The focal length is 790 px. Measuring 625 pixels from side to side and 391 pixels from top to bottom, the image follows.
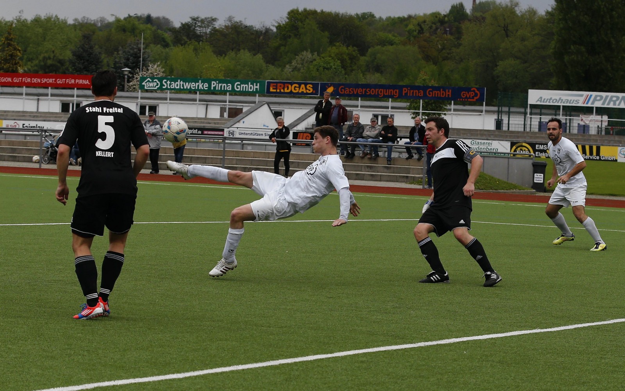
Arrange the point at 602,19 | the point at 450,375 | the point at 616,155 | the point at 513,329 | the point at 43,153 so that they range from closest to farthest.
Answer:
the point at 450,375 < the point at 513,329 < the point at 43,153 < the point at 616,155 < the point at 602,19

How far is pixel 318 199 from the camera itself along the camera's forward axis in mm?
8430

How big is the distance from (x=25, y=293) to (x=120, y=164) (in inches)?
69.6

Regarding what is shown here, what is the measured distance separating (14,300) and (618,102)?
5229 centimetres

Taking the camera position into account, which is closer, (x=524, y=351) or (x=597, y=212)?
(x=524, y=351)

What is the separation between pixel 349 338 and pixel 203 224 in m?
8.10

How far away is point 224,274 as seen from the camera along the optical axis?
28.1ft

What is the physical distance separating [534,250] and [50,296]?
7534 mm

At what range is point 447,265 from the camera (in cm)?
1000

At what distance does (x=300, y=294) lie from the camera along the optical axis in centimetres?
757

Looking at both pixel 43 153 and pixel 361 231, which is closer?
pixel 361 231

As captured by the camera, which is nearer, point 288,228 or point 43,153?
point 288,228

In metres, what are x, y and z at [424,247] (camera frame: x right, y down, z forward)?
(1.23, 0.58, 8.63)

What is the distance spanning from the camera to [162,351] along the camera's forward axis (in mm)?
5219

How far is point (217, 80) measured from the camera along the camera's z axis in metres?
52.3

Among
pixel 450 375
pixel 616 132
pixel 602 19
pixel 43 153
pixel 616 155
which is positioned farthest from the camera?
pixel 602 19

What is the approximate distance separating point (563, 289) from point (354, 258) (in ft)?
9.68

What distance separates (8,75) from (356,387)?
58350 millimetres

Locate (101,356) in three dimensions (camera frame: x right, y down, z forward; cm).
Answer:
(-135, 103, 502)

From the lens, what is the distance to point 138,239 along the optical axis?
11289 millimetres

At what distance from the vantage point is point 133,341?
545 cm

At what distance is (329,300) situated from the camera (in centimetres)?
732

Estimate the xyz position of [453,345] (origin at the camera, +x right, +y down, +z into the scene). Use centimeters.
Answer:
(101, 108, 564)
